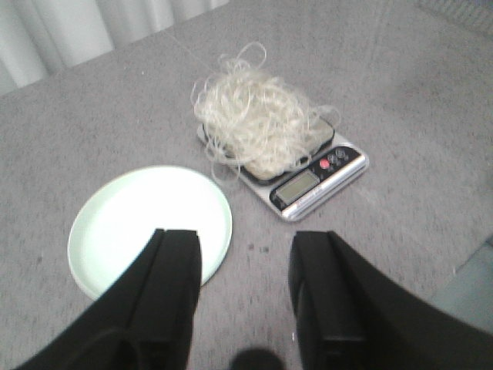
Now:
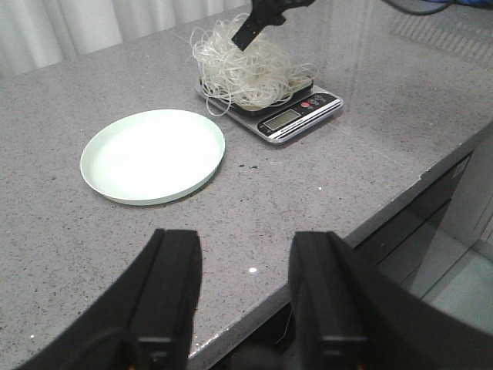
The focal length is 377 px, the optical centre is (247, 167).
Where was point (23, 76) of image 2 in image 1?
[2, 100]
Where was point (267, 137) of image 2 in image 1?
[281, 214]
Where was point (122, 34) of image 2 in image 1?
[112, 37]
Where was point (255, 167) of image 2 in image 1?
[266, 251]
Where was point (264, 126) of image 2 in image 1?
[277, 198]
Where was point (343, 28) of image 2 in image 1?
[368, 35]
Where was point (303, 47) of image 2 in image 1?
[321, 63]
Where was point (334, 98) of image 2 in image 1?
[358, 154]
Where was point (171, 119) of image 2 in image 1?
[170, 177]
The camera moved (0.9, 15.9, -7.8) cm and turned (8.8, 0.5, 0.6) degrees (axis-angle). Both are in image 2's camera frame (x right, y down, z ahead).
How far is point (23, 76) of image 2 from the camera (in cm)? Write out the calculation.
Match in image 1: (2, 100)
Lens distortion: small
Without the rotation = (2, 100) rotated by (-8.8, -0.5, -0.6) degrees = (1, 161)
Shift in y = 161 - 76 = 85 px
Pixels from centre = 161 - 167 = -6 px
Depth = (focal length * move down - pixels from centre * move ahead) / shift = (377 * 15.9 - (-6) * (-7.8)) / 85 = (5994.3 - 46.8) / 85 = 5947.5 / 85 = 70.0 cm
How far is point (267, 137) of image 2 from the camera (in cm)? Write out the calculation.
Match in image 1: (281, 214)
Lens distortion: small
Without the rotation = (281, 214) rotated by (-8.8, -0.5, -0.6) degrees = (280, 274)
Shift in y = 274 - 137 = 137 px
Pixels from centre = 274 - 167 = 107 px
Depth = (focal length * move down - pixels from centre * move ahead) / shift = (377 * 15.9 - 107 * (-7.8)) / 137 = (5994.3 - (-834.6)) / 137 = 6828.9 / 137 = 49.8 cm
